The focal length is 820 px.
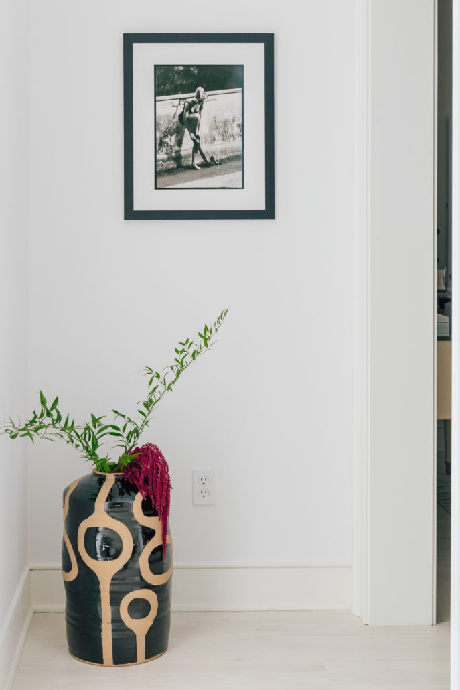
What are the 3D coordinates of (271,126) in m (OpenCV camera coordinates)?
(0.14, -0.72, 2.70)

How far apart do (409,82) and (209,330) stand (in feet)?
3.34

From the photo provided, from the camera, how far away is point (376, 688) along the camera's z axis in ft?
7.57

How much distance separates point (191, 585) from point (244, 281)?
105 centimetres

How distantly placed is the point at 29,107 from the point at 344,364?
1.35 metres

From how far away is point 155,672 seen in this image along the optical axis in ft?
7.79

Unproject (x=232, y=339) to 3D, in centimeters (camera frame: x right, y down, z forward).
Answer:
(1, -2, 277)

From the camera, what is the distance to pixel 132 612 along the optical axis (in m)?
2.37

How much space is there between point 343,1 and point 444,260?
2.09 meters

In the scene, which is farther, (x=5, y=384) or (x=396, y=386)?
(x=396, y=386)

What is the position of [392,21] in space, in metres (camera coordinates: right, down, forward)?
(0.52, -1.03, 2.59)

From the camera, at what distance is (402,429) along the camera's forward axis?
2686 millimetres

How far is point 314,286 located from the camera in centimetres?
277

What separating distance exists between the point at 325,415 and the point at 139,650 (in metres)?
0.96

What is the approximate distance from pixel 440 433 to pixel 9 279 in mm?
2770

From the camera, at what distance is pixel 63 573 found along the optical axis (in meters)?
2.42

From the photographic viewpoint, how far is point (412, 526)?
2.71m

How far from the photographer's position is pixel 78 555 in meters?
2.35

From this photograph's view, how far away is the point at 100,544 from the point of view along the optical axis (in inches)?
91.6

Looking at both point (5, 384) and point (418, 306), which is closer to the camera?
point (5, 384)

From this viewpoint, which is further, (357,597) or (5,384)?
(357,597)
